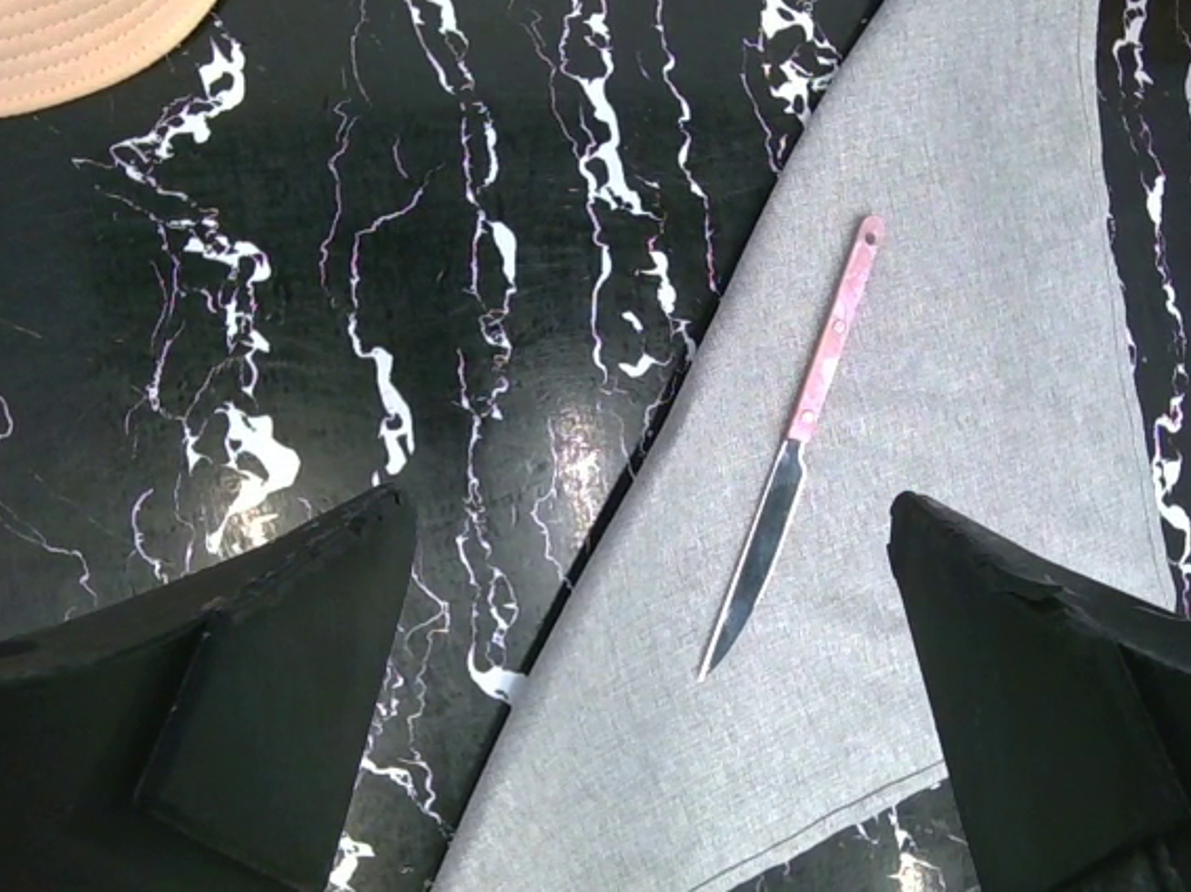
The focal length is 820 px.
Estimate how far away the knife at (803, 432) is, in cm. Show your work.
True span ≈ 22.8 cm
Edges: (721, 660), (880, 220)
Span in the image = √((880 - 721)² + (660 - 220)²) = 468 px
Distance = focal length × true span / span in the image = 820 × 22.8 / 468 = 39.9 cm
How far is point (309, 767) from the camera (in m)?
0.104
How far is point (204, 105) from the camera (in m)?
0.315
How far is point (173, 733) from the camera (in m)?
0.074
